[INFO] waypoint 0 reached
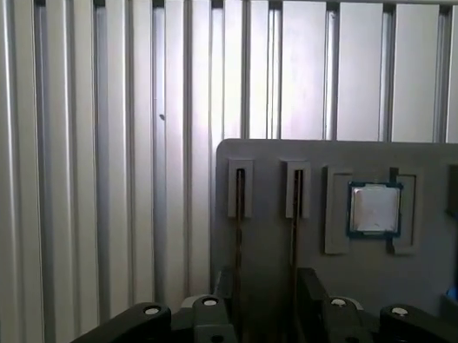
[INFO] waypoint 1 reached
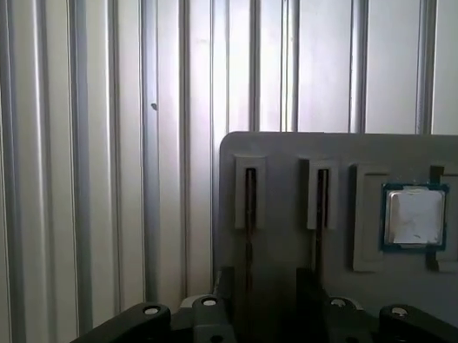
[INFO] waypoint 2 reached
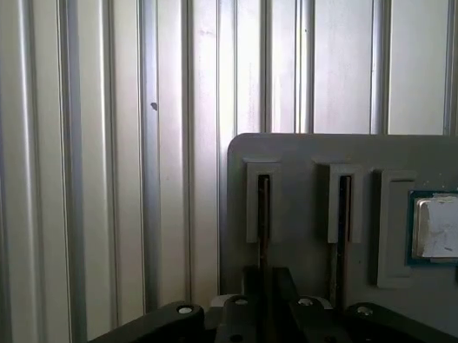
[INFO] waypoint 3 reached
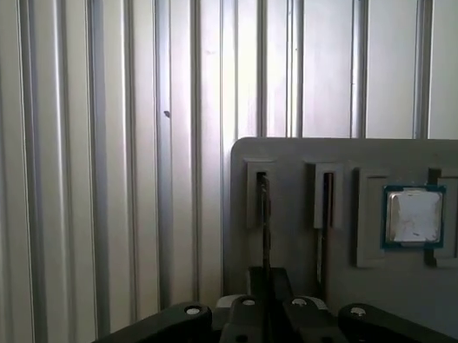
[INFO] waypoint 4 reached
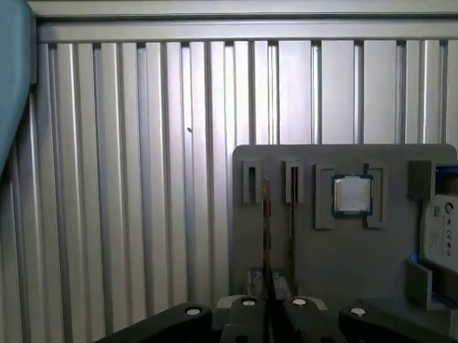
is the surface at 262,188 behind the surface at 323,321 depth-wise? yes
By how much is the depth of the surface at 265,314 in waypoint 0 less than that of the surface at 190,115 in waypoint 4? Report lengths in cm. 8
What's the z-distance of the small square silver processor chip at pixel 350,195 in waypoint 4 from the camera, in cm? 30
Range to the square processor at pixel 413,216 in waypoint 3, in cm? 19
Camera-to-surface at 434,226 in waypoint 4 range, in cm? 28
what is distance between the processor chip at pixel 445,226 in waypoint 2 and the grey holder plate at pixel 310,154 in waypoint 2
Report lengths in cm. 7
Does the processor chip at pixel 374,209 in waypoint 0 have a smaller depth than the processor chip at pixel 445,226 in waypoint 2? no
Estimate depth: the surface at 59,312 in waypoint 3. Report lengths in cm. 22
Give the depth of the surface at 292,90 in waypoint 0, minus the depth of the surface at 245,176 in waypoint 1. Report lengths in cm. 7
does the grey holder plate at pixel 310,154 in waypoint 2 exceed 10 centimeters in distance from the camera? yes
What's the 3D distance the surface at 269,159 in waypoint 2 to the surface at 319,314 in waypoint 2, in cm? 8
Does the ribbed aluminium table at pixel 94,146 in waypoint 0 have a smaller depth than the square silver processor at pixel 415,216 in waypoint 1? no
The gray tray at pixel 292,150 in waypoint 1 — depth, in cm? 19
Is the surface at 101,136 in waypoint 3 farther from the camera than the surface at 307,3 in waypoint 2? yes
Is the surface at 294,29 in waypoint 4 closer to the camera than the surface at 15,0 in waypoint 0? no
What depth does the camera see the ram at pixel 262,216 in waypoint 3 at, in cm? 19
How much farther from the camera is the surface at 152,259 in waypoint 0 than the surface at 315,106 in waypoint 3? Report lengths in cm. 4
